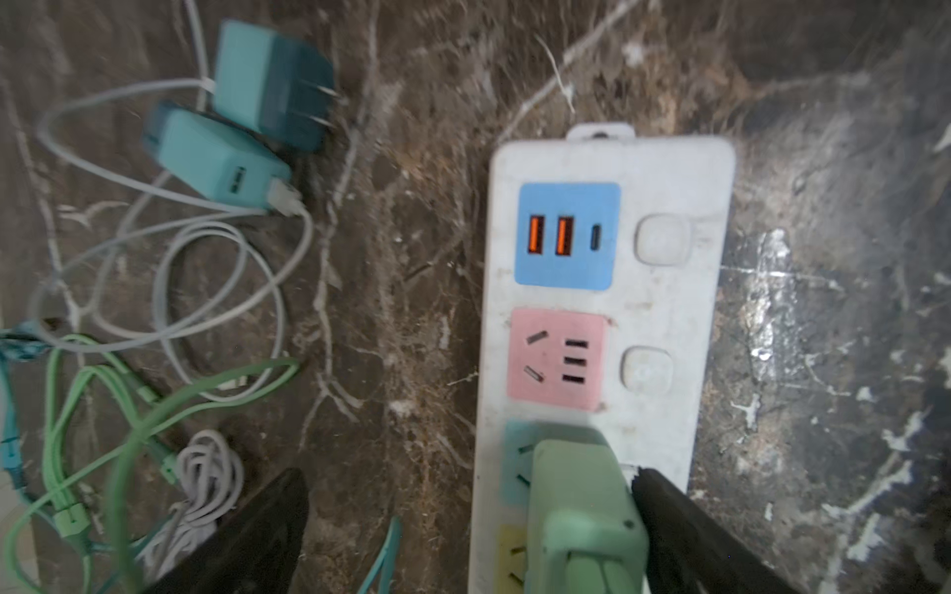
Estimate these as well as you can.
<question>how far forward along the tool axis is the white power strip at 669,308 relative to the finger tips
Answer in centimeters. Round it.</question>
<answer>4</answer>
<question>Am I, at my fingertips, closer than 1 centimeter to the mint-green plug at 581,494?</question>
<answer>no</answer>
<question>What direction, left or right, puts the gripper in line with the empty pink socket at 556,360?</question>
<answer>right</answer>
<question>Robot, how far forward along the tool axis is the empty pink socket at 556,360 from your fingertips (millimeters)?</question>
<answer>38</answer>
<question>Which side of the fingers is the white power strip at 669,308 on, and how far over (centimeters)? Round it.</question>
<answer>right 7</answer>
